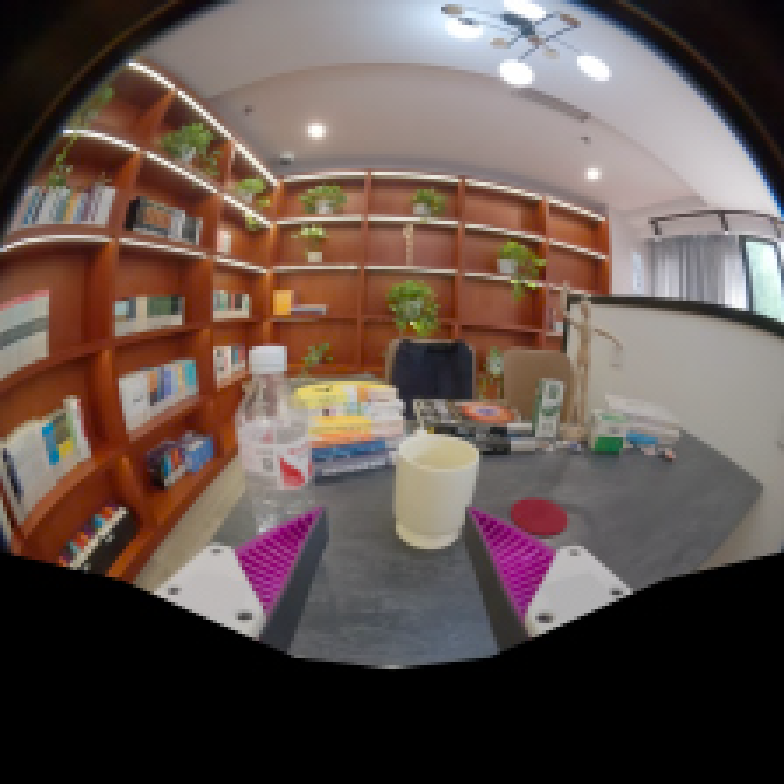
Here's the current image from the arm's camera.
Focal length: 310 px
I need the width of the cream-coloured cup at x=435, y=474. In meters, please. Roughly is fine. 0.08 m
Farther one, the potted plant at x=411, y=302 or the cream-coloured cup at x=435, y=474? the potted plant
